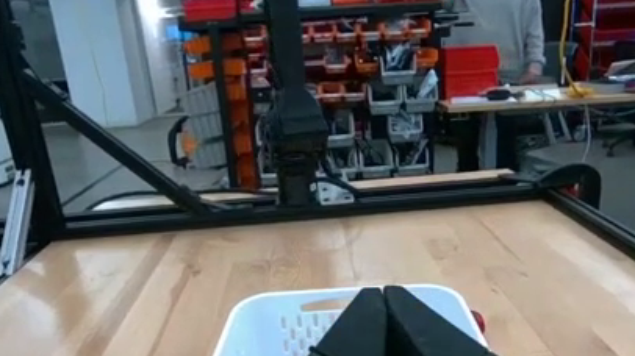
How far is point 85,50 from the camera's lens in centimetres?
498.2

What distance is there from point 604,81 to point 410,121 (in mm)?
1019

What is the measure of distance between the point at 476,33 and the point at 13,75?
2215mm

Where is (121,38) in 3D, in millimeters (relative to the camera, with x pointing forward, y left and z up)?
(4967, 1862, 1319)

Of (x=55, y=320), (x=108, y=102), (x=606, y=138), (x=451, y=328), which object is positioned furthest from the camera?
(x=108, y=102)

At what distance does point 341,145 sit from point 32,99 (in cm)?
176.2

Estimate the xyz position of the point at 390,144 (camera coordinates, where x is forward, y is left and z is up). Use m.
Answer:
(2.375, -0.340, 0.153)

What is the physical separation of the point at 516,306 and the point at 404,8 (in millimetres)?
1952

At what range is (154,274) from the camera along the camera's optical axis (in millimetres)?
600

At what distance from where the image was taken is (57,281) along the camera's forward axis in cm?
59.6

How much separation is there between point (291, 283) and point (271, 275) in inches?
1.30

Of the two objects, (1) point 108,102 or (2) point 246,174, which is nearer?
(2) point 246,174

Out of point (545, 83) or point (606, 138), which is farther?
point (606, 138)

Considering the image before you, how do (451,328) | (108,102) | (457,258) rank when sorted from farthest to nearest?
(108,102) > (457,258) > (451,328)

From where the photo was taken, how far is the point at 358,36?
7.358 ft

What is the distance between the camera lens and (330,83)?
2.322 meters

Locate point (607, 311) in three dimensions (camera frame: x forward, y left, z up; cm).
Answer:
(43.8, -26.1, -12.0)

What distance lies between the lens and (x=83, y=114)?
27.74 inches

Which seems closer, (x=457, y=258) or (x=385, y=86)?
(x=457, y=258)

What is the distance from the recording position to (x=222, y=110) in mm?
2721

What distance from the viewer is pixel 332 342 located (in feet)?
0.243

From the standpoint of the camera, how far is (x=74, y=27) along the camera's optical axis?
16.194 feet

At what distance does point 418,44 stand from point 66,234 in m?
1.873
